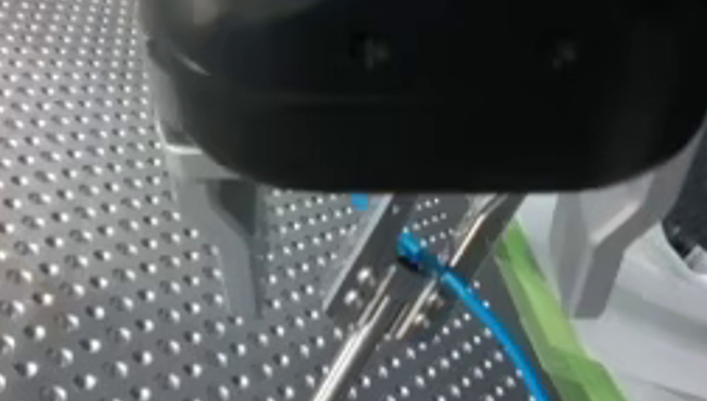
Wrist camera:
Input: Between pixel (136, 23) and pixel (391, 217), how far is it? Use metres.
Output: I'd say 0.478 m.
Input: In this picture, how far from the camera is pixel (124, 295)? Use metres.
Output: Approximately 0.350 m.
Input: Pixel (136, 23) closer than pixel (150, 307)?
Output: no
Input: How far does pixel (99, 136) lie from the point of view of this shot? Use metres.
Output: Approximately 0.460 m.
